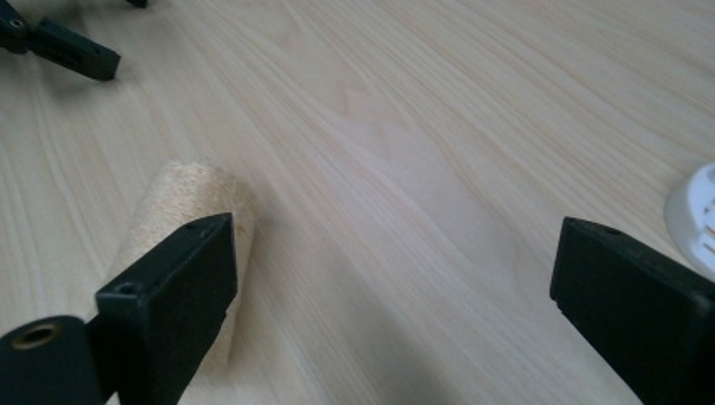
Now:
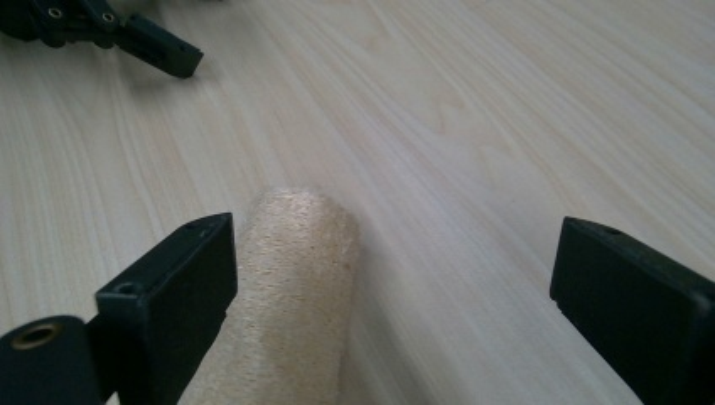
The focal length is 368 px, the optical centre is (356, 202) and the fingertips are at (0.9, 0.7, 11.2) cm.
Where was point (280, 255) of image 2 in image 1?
[167, 216]
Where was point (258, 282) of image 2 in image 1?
[147, 241]
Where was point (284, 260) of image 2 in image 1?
[170, 220]
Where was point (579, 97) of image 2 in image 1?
[470, 75]
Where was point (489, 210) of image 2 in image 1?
[386, 178]
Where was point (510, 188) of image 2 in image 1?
[404, 157]
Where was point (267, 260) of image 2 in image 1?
[155, 222]
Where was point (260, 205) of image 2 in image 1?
[156, 177]
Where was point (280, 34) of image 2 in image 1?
[200, 36]
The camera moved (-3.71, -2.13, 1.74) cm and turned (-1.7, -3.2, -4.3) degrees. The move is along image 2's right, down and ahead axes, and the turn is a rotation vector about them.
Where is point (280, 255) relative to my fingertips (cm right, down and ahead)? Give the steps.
Match in image 1: (167, 216)
Lens distortion: small
Without the rotation = (167, 216) rotated by (1.7, 3.2, 4.3) degrees = (192, 192)
Parallax in x = 192 - 280 = -88 px
Pixels from centre = 192 - 356 = -164 px
Depth = (focal length × move right - pixels from centre × move ahead) / parallax = (368 × (-3.71) - (-164) × 1.74) / (-88) = (-1365.28 - (-285.36)) / (-88) = -1079.92 / (-88) = 12.3 cm
Right of the camera = (x - centre x) × depth / focal length = (280 - 356) × 12.3 / 368 = -2.5 cm
Down from the camera = (y - centre y) × depth / focal length = (255 - 202) × 12.3 / 368 = 1.8 cm
Offset = (right, down, depth) - fingertips = (-2.5, 1.8, 12.3) - (0.9, 0.7, 11.2) = (-3.4, 1.1, 1.1) cm
Between the fingers? maybe
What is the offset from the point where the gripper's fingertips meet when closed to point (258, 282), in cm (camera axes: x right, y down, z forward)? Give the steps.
Match in image 1: (147, 241)
Lens distortion: small
Without the rotation = (147, 241) rotated by (1.7, 3.2, 4.3) degrees = (172, 215)
Parallax in x = 172 - 258 = -86 px
Pixels from centre = 172 - 356 = -184 px
Depth = (focal length × move right - pixels from centre × move ahead) / parallax = (368 × (-3.71) - (-184) × 1.74) / (-86) = (-1365.28 - (-320.16)) / (-86) = -1045.12 / (-86) = 12.2 cm
Right of the camera = (x - centre x) × depth / focal length = (258 - 356) × 12.2 / 368 = -3.2 cm
Down from the camera = (y - centre y) × depth / focal length = (282 - 202) × 12.2 / 368 = 2.7 cm
Offset = (right, down, depth) - fingertips = (-3.2, 2.7, 12.2) - (0.9, 0.7, 11.2) = (-4.1, 2.0, 1.0) cm
Between the fingers? no
